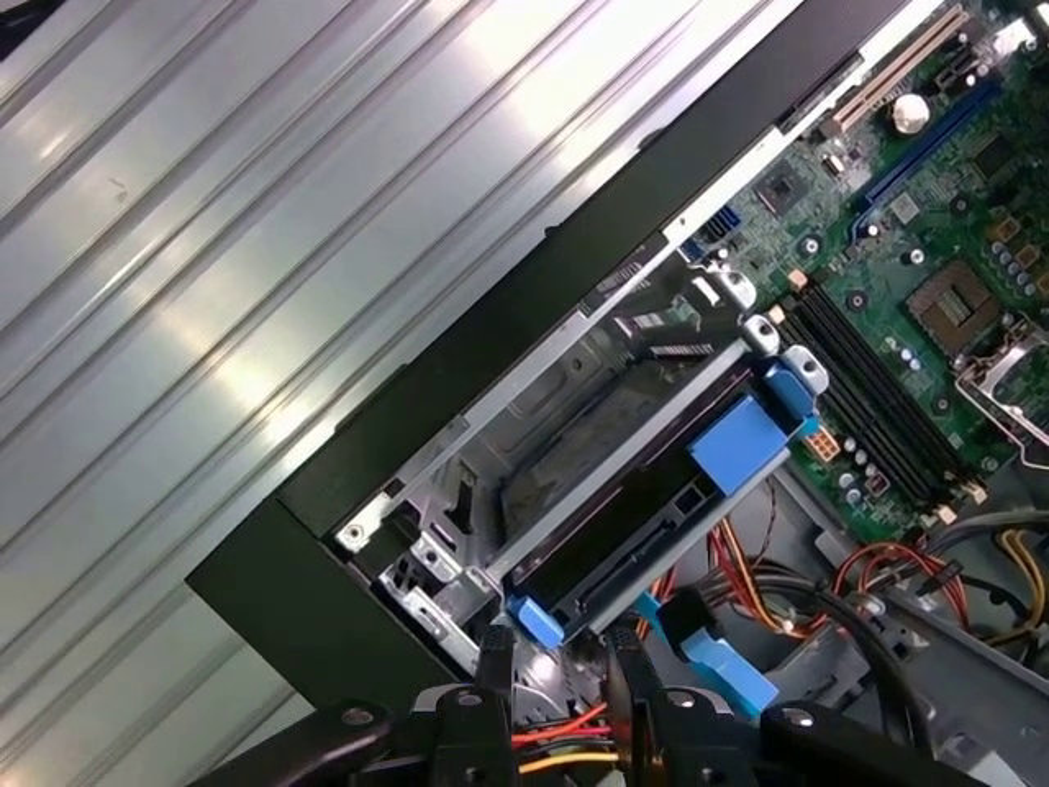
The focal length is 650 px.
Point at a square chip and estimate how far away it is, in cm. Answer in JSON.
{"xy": [956, 307], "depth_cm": 34.3}
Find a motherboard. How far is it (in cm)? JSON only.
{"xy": [890, 241], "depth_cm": 33.9}
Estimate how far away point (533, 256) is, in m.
0.18
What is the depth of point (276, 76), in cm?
33.4
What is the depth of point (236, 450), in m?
0.35
